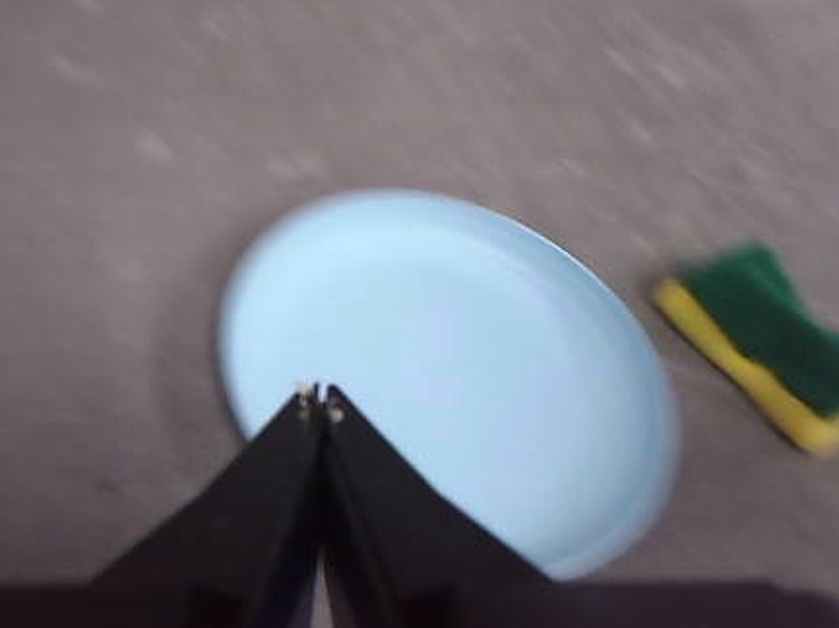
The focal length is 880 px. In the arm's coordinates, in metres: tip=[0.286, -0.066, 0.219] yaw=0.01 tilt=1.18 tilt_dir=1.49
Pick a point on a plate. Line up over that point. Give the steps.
Plate: at (504, 371)
Spot straight below the gripper: below the picture
Error right in the picture ≈ 0.130 m
Error up in the picture ≈ 0.180 m
Picture right, in the arm's axes = (cos(yaw), sin(yaw)) = (cos(0.01), sin(0.01)) = (1.000, 0.010)
Picture up, in the arm's axes = (-sin(yaw), cos(yaw)) = (-0.010, 1.000)
Move = error right * picture right + error up * picture up = 0.130 * (1.000, 0.010) + 0.180 * (-0.010, 1.000) = (0.128, 0.181) m
Target = tip + move = (0.286, -0.066) + (0.128, 0.181) = (0.414, 0.115) m
Length of the move = sqrt(0.128^2 + 0.181^2) = 0.222 m
Lined up to begin with (within 0.02 m)? 0.222 >= 0.02, so no
